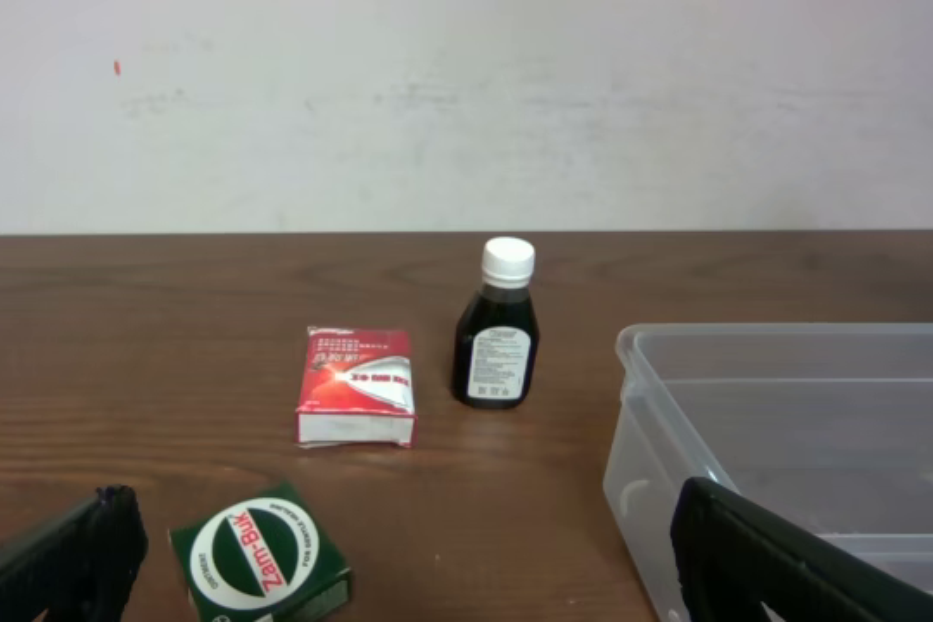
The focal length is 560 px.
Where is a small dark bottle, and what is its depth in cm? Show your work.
Pixel: (496, 329)
Opposite edges: (459, 318), (537, 328)
Span in the image = √((537 - 459)² + (328 - 318)²) = 79 px
Physical span ≈ 4.8 cm
Distance from the camera = focal length × physical span / span in the image = 560 × 4.8 / 79 = 34.0 cm
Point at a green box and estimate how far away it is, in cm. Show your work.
Pixel: (265, 569)
Opposite edges: (192, 596), (329, 539)
Span in the image = √((329 - 192)² + (596 - 539)²) = 148 px
Physical span ≈ 6.0 cm
Distance from the camera = focal length × physical span / span in the image = 560 × 6.0 / 148 = 22.7 cm
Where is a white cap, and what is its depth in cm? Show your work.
Pixel: (507, 251)
Opposite edges: (482, 262), (533, 262)
Span in the image = 533 - 482 = 51 px
Physical span ≈ 2.9 cm
Distance from the camera = focal length × physical span / span in the image = 560 × 2.9 / 51 = 31.8 cm
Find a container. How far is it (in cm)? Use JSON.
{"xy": [783, 408], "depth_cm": 29.7}
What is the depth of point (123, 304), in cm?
47.0
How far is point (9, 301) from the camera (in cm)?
46.9
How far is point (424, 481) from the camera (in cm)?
31.8
